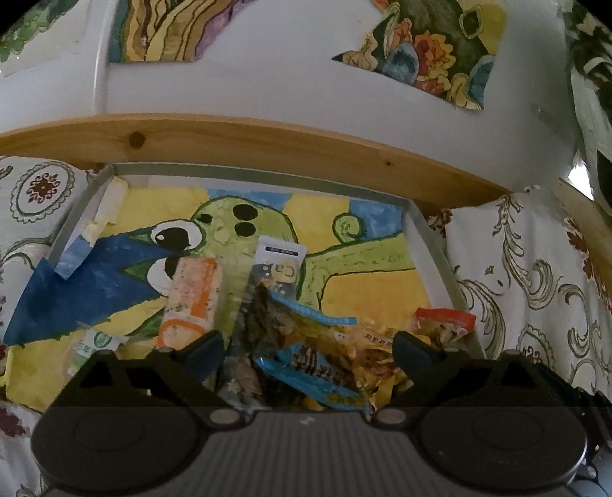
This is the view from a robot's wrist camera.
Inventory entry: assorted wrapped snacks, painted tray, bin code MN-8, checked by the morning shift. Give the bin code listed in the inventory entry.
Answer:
MN-8
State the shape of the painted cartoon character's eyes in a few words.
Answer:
Round or oval
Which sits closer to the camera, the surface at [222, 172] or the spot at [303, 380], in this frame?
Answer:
The spot at [303, 380].
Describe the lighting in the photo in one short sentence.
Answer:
The lighting is rather dim and muted, with a small bright spot at the right edge.
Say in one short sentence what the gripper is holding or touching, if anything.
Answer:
The gripper's fingers are open in front of the packets, and it doesn't appear to be holding anything.
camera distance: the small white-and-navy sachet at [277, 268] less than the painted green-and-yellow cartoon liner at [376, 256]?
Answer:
Yes.
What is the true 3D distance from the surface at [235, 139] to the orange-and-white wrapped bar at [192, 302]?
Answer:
Roughly 18.1 cm.
